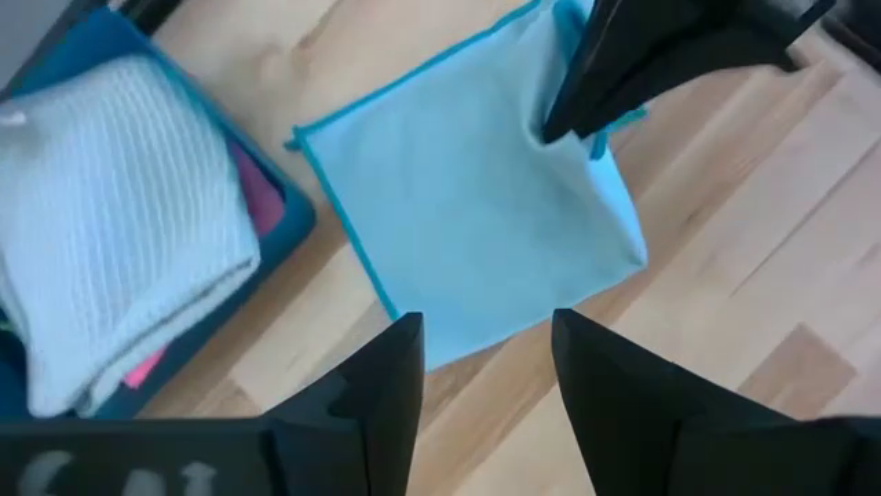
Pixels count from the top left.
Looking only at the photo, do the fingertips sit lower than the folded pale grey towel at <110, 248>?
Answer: Yes.
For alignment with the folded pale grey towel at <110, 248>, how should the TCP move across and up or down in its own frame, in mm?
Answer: 208 millimeters left and 31 millimeters down.
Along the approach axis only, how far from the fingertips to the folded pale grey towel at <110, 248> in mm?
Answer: Roughly 149 millimeters.
